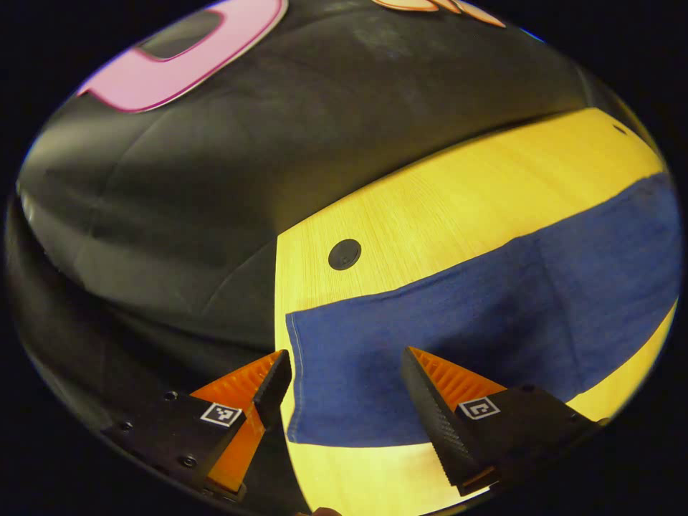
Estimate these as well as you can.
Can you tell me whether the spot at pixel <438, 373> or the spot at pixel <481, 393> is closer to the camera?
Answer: spot at pixel <481, 393>
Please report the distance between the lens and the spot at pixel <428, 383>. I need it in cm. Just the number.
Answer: 9.3
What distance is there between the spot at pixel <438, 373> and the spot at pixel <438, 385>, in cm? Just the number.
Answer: 1.3
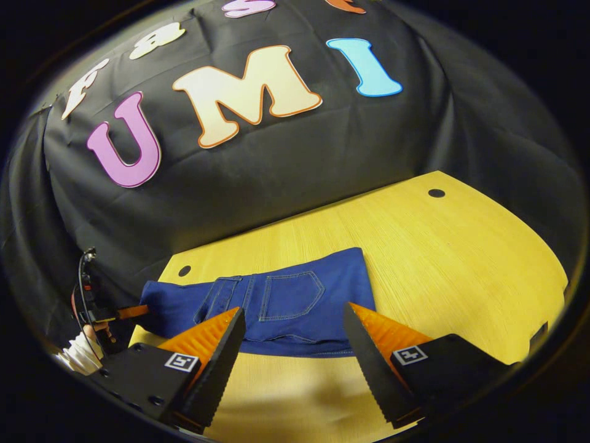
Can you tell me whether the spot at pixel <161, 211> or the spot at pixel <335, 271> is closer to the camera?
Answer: spot at pixel <335, 271>
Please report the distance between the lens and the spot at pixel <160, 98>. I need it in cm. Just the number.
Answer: 37.2
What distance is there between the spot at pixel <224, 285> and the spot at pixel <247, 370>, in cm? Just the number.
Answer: 22.7
